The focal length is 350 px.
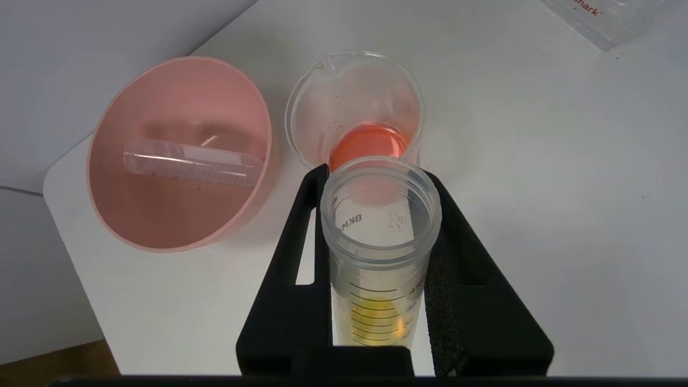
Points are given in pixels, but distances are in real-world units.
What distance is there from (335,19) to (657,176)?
299 mm

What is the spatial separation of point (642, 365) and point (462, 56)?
0.266 m

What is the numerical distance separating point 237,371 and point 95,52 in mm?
301

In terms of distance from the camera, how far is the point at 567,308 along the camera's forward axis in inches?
9.88

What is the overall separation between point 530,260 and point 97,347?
4.612 ft

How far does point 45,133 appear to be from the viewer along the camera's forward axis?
12.90 inches

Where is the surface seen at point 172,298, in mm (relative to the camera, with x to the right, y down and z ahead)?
(-153, 98, 315)

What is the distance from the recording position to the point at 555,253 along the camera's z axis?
260mm

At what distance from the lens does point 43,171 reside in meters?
0.360

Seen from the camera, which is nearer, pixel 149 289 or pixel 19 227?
pixel 149 289

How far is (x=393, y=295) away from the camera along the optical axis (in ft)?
0.315

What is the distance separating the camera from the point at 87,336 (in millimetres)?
748

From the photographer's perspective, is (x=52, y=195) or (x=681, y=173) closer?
(x=681, y=173)

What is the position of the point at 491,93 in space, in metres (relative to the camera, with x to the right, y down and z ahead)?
(0.128, -0.083, 0.294)

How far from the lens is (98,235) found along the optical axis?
1.125 ft

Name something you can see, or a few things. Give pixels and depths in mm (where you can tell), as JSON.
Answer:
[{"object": "pink bowl", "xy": [135, 215], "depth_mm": 275}, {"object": "empty clear tube", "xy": [193, 162]}]

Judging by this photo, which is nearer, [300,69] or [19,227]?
[300,69]

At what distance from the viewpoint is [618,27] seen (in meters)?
0.282
